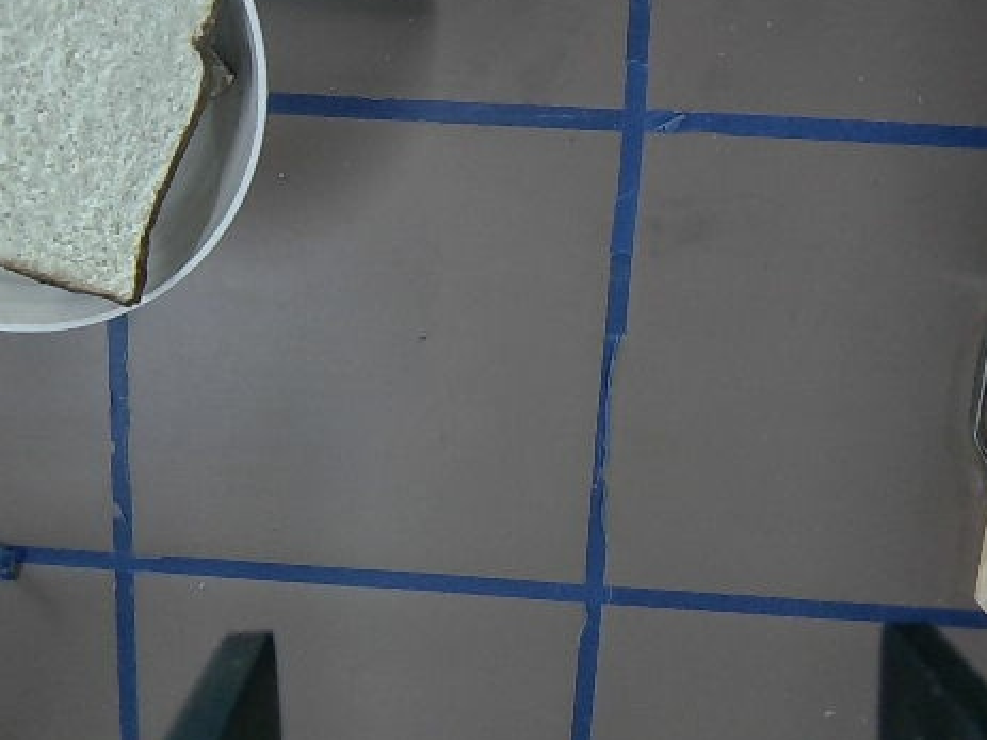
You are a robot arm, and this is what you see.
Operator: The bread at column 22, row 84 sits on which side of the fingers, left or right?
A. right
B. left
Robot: B. left
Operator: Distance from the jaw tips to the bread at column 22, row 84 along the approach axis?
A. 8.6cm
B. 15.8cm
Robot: B. 15.8cm
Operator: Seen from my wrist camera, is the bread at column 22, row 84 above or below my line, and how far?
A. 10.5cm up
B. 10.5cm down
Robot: A. 10.5cm up
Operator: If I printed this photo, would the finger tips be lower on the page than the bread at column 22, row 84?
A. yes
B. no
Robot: A. yes
